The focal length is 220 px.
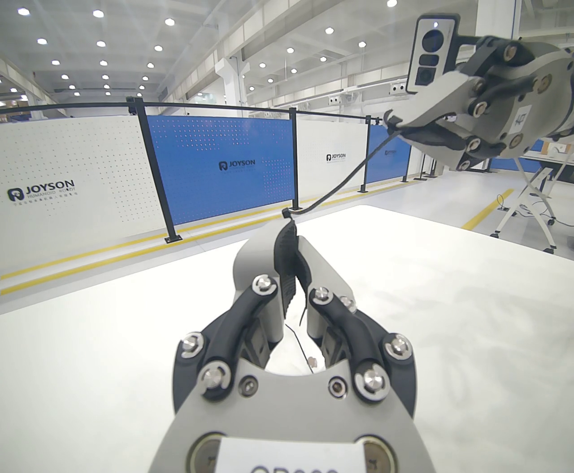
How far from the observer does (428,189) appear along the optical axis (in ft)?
11.299

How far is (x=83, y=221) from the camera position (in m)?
1.556

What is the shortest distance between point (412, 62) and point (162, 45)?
619.3 cm

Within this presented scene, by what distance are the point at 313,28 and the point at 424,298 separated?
5835 millimetres

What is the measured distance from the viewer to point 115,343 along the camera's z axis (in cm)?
25.6

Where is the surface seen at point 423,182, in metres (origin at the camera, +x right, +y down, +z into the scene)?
(2.456, -1.014, 3.928)

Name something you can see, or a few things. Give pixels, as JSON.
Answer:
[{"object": "zip tie", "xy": [345, 182]}]

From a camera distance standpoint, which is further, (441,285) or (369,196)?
(369,196)

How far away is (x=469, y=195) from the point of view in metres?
3.033

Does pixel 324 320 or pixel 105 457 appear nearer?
pixel 324 320

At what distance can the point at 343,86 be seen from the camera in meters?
5.152

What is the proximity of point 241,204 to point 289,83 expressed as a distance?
15.771ft

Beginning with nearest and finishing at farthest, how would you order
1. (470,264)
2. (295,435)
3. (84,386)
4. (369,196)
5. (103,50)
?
(295,435) → (84,386) → (470,264) → (369,196) → (103,50)

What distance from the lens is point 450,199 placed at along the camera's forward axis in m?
2.933

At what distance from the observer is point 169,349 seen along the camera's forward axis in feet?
0.820

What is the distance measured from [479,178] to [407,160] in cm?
148.8

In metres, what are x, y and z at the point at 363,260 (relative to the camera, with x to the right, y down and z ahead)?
(0.144, 0.047, 0.427)

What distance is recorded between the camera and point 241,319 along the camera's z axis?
0.079m
